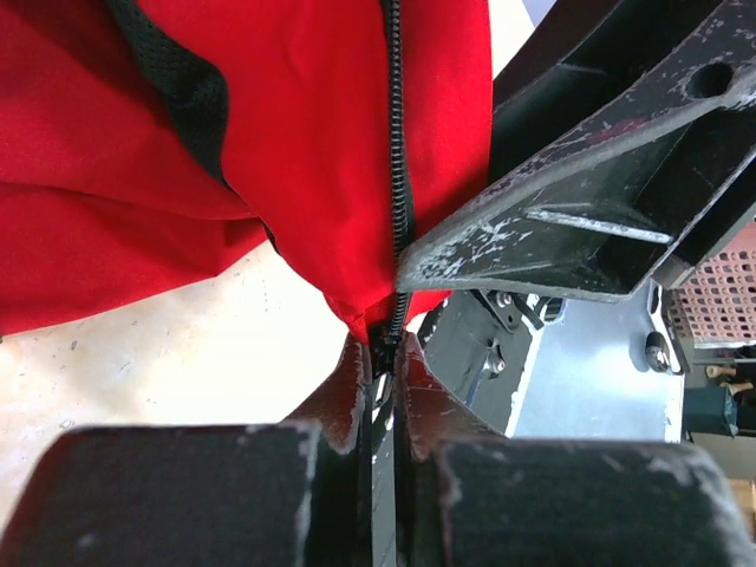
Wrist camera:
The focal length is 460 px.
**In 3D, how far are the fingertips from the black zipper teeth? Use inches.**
2.3 inches

